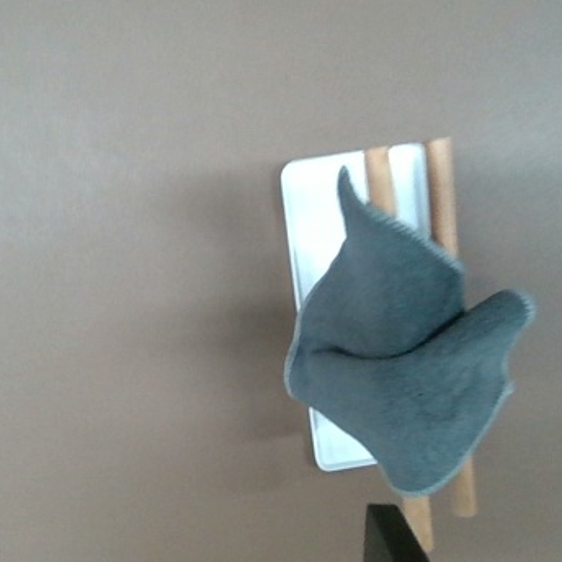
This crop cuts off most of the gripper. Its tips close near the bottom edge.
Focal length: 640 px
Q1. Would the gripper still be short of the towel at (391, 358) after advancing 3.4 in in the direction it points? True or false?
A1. True

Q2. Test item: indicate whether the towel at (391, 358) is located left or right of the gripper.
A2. Right

